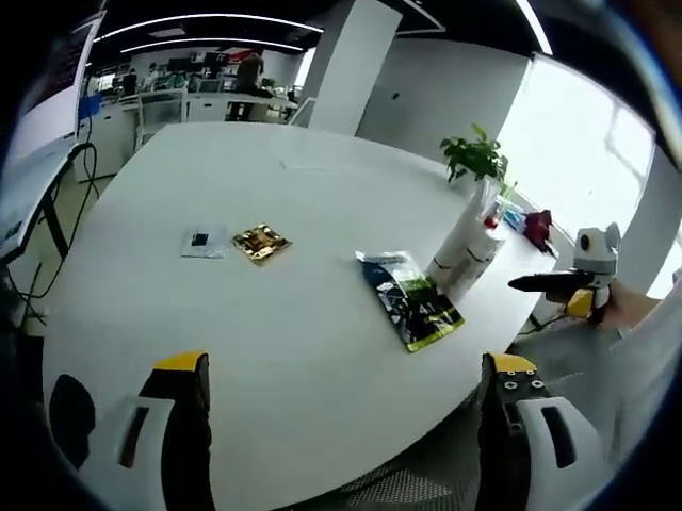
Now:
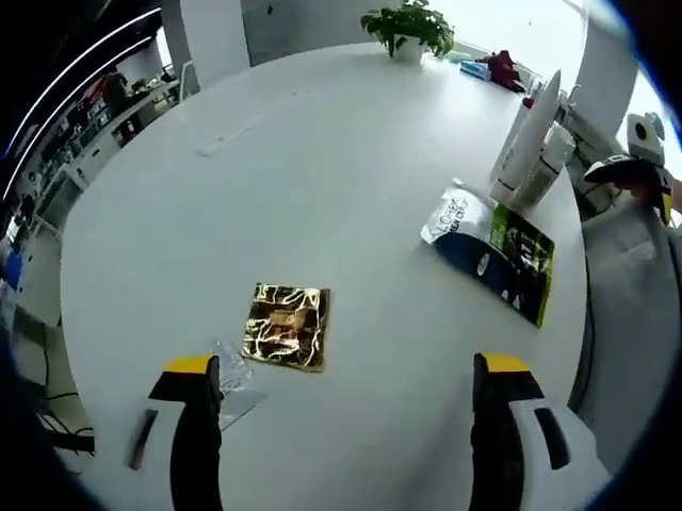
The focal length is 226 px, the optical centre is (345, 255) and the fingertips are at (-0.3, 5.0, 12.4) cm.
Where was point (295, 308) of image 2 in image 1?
[271, 238]
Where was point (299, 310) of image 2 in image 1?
[273, 239]
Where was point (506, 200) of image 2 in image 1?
[436, 277]
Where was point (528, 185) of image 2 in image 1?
[453, 268]
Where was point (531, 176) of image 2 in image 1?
[457, 261]
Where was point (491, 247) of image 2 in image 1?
[398, 285]
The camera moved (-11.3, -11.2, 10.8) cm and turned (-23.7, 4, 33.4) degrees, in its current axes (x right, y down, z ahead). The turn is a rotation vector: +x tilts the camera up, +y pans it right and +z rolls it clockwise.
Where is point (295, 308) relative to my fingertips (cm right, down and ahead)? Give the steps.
In image 1: (271, 238)
Lens distortion: small
Without the rotation = (271, 238) rotated by (23.7, -4, -33.4) degrees = (222, 196)
Disparity in y = 196 − 308 = -112 px
Pixels from centre = 196 − 255 = -59 px
Depth = (focal length × move down − pixels from centre × move ahead) / disparity = (226 × (-11.2) − (-59) × 10.8) / (-112) = (-2531.2 − (-637.2)) / (-112) = -1894 / (-112) = 16.9 cm
Right of the camera ≈ -3.9 cm
Down from the camera ≈ 4.1 cm
From the fingertips = (right, down, depth) − fingertips = (-3.9, 4.1, 16.9) − (-0.3, 5.0, 12.4) = (-3.6, -0.9, 4.5) cm
If I closed now, would that point be between the fingertips? no
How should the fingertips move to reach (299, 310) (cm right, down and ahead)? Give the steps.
In image 1: (273, 239)
Lens distortion: small
Without the rotation = (273, 239) rotated by (23.7, -4, -33.4) degrees = (224, 195)
Disparity in y = 195 − 310 = -115 px
Pixels from centre = 195 − 255 = -60 px
Depth = (focal length × move down − pixels from centre × move ahead) / disparity = (226 × (-11.2) − (-60) × 10.8) / (-115) = (-2531.2 − (-648)) / (-115) = -1883.2 / (-115) = 16.4 cm
Right of the camera ≈ -3.4 cm
Down from the camera ≈ 4.1 cm
From the fingertips = (right, down, depth) − fingertips = (-3.4, 4.1, 16.4) − (-0.3, 5.0, 12.4) = (-3.1, -0.9, 4.0) cm
If I closed now, would that point be between the fingertips? no
